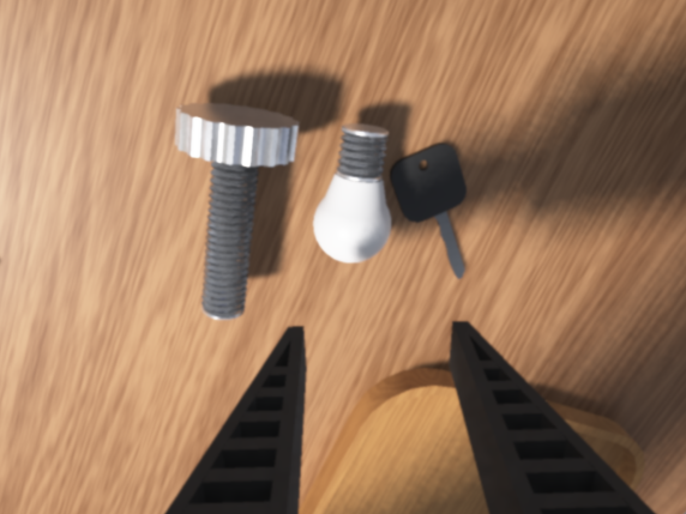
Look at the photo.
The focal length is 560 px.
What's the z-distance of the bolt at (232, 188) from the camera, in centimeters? 18.2 cm
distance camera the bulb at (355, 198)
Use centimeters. 19.2 cm
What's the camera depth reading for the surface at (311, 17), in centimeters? 18.8 cm
